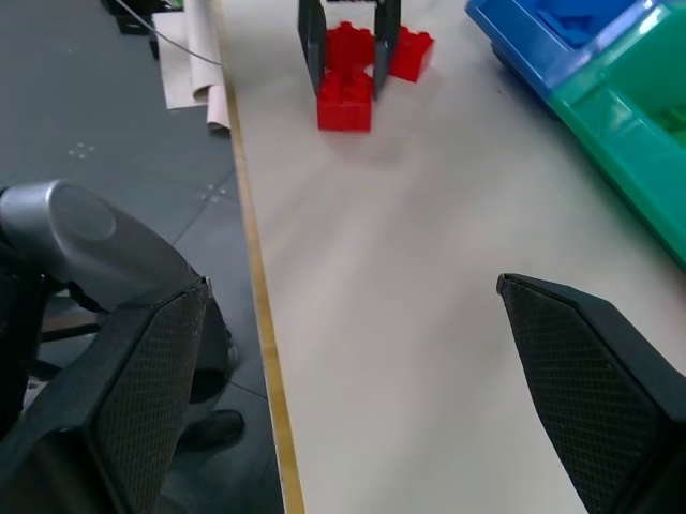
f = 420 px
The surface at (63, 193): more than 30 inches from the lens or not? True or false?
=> false
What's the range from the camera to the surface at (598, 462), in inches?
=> approx. 2.6 inches
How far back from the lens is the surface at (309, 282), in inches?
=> approx. 8.1 inches
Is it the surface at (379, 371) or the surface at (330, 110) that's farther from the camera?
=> the surface at (330, 110)
